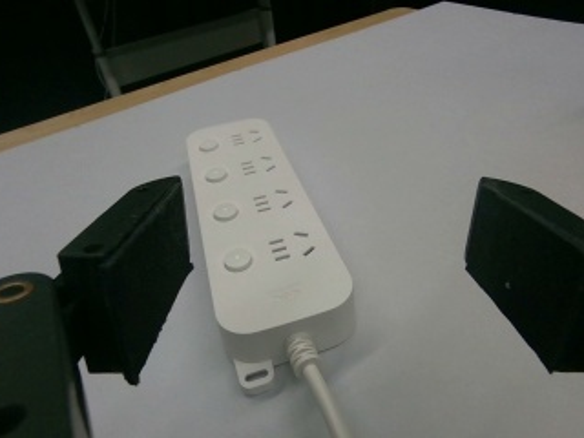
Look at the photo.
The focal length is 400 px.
Report the depth value at the surface at 468,130. Answer: The range from the camera to the surface at 468,130 is 34.3 cm.
Report the depth value at the strip near 267,232. Answer: The range from the camera to the strip near 267,232 is 22.7 cm.
Report the depth value at the surface at 376,254. Answer: The range from the camera to the surface at 376,254 is 24.5 cm.
Report the depth value at the surface at 537,234. Answer: The range from the camera to the surface at 537,234 is 8.0 cm.
Report the depth value at the surface at 53,334. Answer: The range from the camera to the surface at 53,334 is 6.1 cm.
Report the depth value at the surface at 285,110. Answer: The range from the camera to the surface at 285,110 is 41.2 cm.
Give me the range from the camera to the surface at 283,398. Answer: From the lens, the surface at 283,398 is about 18.4 cm away.
